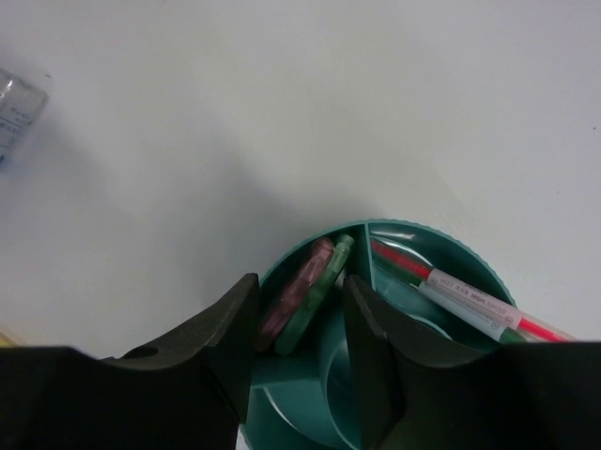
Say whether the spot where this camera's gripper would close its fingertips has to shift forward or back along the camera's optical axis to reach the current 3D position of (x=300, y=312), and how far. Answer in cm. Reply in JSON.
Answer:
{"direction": "forward", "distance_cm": 3.0}

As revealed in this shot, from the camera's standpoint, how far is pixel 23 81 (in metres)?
0.275

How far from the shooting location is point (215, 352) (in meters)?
0.076

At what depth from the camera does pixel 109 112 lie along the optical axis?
279 millimetres

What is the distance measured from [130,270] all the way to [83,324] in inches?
2.02

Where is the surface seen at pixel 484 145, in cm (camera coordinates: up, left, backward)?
(6.6, -13.9, -28.8)

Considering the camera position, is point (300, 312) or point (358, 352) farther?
point (300, 312)

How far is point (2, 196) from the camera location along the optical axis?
0.270 meters

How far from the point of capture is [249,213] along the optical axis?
0.905 feet

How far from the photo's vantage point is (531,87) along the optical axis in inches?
11.57

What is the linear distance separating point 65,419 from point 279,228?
0.793 feet

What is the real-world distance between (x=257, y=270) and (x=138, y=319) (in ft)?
0.305

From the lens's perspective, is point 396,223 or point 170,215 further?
point 170,215

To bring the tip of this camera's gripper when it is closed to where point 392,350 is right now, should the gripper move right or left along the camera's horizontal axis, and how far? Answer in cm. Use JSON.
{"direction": "right", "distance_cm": 2.0}

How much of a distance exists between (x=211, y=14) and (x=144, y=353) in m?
0.295

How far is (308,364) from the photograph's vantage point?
19.0 cm

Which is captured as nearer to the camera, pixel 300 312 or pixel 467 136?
pixel 300 312

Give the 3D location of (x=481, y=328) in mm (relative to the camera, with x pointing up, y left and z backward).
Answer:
(-51, -89, -187)

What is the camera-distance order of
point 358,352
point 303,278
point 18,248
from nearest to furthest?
point 358,352 → point 303,278 → point 18,248

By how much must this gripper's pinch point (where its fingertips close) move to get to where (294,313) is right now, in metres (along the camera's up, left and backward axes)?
(-0.019, 0.003, -0.030)

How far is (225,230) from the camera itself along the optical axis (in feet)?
0.899

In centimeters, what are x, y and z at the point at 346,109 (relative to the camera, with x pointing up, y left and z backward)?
(9.4, -3.1, -28.6)

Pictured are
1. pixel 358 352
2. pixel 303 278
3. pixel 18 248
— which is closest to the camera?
pixel 358 352

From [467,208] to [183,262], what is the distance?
0.218 metres

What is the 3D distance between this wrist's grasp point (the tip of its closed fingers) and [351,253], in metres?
0.044

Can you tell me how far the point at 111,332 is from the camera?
0.264 metres
